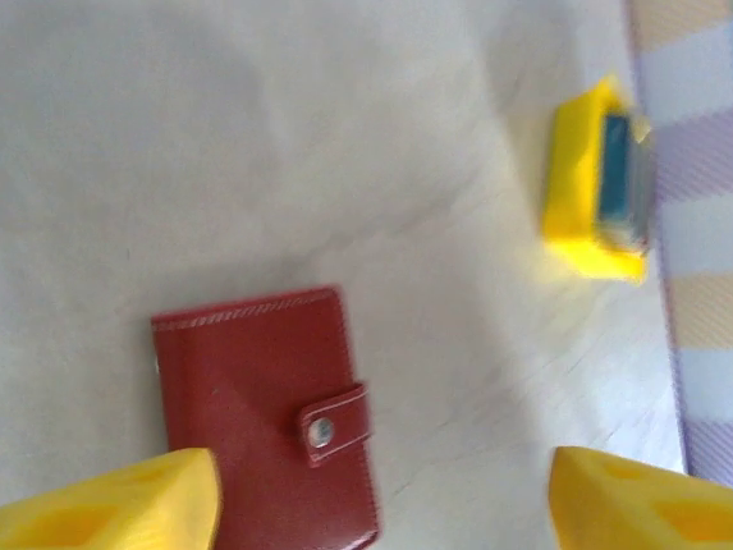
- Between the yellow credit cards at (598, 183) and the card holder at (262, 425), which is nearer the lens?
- The card holder
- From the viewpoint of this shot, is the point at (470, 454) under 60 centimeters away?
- Yes
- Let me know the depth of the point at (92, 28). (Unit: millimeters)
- 164 millimeters
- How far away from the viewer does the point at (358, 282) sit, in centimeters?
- 23.3 centimeters
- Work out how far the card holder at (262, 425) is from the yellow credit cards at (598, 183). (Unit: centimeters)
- 28.1 centimeters
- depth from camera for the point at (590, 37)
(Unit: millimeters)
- 444 millimeters
